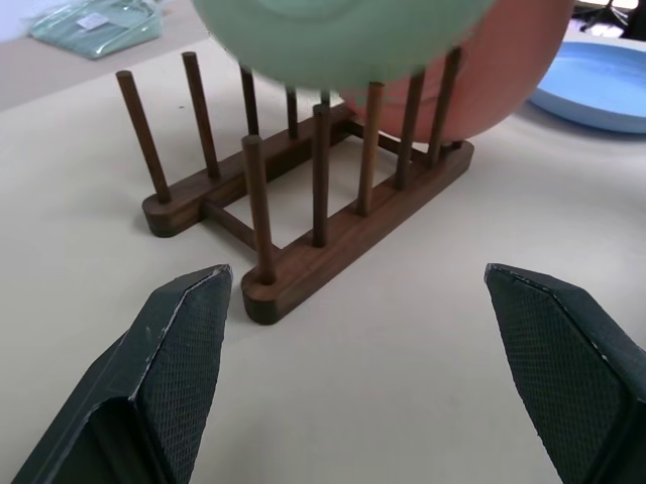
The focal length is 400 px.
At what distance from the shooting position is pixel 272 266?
0.190 metres

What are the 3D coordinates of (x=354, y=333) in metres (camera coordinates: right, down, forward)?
(0.015, 0.045, 0.197)

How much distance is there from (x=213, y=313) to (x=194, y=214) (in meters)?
0.174

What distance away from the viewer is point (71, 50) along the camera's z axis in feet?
1.623

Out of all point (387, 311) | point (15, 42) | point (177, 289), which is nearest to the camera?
point (177, 289)

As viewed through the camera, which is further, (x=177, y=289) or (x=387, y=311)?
(x=387, y=311)

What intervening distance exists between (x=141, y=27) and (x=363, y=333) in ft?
1.728

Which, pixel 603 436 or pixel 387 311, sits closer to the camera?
pixel 603 436

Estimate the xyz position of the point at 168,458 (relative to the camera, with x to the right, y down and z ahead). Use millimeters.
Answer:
(-25, 35, 63)

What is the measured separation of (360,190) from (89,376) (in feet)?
0.585

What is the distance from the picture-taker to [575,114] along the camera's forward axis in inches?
13.97

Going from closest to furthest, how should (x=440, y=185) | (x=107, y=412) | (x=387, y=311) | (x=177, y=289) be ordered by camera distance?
(x=107, y=412), (x=177, y=289), (x=387, y=311), (x=440, y=185)

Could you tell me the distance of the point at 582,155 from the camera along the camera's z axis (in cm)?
32.3

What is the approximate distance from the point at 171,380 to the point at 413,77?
0.208 metres

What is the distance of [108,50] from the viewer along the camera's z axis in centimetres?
48.4

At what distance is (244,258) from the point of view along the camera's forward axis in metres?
0.234

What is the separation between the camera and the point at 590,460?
0.064m

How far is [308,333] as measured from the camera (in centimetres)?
19.7

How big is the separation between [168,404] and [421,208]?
0.233 m

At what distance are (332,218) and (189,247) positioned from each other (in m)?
0.088

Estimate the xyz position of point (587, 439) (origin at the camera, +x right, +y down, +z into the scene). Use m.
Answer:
(0.044, 0.033, 0.065)

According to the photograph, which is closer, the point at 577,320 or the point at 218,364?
the point at 577,320

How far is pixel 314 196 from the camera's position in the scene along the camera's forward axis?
0.196 m
